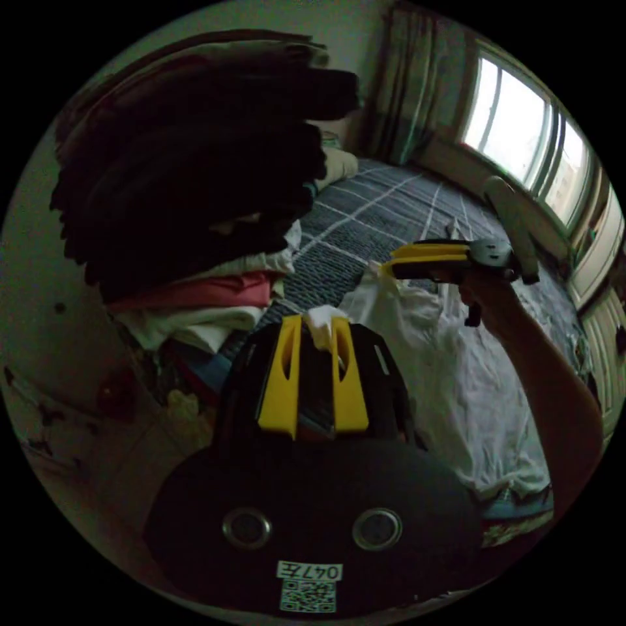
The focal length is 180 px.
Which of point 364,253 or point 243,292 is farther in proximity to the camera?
point 364,253

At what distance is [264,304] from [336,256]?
224 millimetres

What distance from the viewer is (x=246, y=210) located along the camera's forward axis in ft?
0.673

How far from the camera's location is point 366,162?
1.127m

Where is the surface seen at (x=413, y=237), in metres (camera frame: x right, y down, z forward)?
(0.328, -0.281, 0.529)

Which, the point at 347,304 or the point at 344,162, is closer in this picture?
the point at 347,304

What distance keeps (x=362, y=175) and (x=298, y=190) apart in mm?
979

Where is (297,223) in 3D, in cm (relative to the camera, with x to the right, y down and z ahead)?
(-4.4, -22.5, 39.3)

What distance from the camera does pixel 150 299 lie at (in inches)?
9.13

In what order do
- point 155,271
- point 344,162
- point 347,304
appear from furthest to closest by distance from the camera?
point 344,162 → point 347,304 → point 155,271

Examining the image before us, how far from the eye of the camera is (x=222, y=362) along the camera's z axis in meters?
0.251

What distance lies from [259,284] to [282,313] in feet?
0.210

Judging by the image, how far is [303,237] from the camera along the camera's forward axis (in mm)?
443

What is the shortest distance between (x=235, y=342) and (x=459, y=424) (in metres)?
0.399

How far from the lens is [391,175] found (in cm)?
99.7

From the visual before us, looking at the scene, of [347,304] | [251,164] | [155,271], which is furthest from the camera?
[347,304]

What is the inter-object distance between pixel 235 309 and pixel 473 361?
47.3 cm

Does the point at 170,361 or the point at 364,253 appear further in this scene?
the point at 364,253

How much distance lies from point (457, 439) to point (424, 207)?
98.3cm

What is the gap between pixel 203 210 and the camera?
0.588ft

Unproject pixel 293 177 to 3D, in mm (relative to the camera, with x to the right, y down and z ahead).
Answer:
(-28, -180, 188)

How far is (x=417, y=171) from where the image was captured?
1312 mm

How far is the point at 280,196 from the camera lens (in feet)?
0.691
